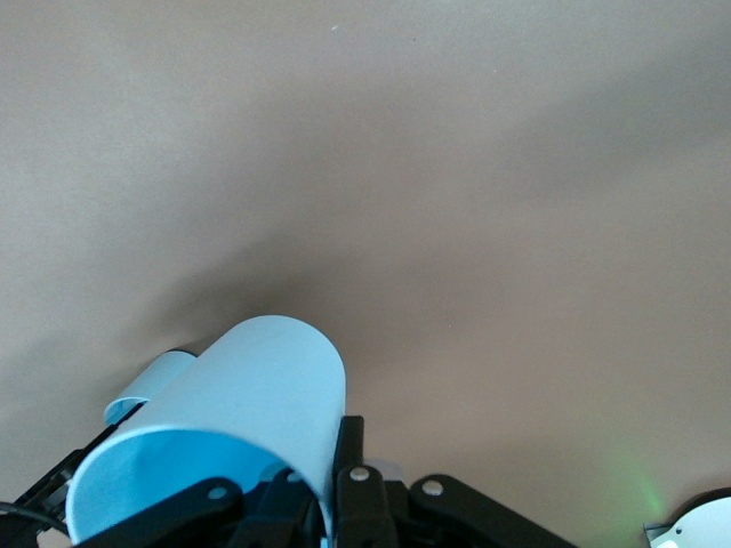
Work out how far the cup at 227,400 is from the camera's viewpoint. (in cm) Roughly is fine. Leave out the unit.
12
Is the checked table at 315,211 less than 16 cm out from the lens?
No checked table visible
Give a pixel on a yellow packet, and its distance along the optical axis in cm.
Not found
